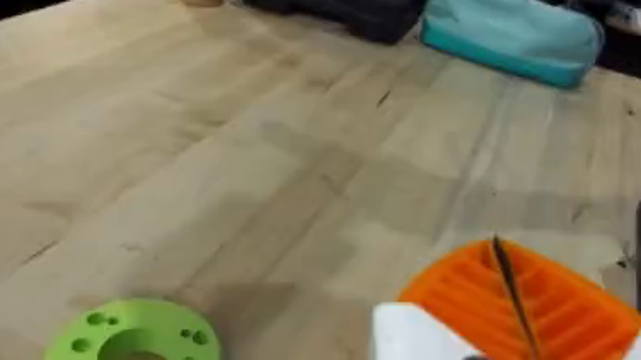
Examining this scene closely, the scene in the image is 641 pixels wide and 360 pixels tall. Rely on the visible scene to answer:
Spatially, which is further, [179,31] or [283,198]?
[179,31]

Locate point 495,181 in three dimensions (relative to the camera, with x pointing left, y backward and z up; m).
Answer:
(-0.171, -0.601, -0.002)

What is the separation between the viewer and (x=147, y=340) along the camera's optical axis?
0.36 m

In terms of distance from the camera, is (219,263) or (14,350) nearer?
(14,350)

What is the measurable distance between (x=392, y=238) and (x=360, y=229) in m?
0.03

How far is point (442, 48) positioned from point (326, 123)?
32.0cm

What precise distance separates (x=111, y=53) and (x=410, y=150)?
355 mm

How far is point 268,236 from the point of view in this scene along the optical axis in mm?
480

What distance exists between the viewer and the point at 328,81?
2.469 ft

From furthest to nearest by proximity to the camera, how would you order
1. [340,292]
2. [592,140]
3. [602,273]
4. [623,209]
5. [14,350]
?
1. [592,140]
2. [623,209]
3. [602,273]
4. [340,292]
5. [14,350]

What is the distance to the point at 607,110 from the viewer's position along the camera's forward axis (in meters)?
0.81

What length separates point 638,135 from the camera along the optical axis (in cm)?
75.1

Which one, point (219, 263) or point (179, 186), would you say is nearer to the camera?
point (219, 263)

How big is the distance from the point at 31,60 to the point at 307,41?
1.113 ft

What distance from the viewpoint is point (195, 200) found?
0.51 meters

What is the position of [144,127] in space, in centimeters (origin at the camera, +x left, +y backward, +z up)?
(16.5, -59.4, 4.9)

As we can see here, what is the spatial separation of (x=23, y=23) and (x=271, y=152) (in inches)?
14.91

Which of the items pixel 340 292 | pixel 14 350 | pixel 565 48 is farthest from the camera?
pixel 565 48

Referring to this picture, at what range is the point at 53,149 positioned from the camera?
54.1 cm

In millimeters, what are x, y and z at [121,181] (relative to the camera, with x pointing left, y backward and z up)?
(161, -513, -2)

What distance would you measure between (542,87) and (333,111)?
33.0cm

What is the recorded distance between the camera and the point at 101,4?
84.8 centimetres

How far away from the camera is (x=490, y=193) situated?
581 mm
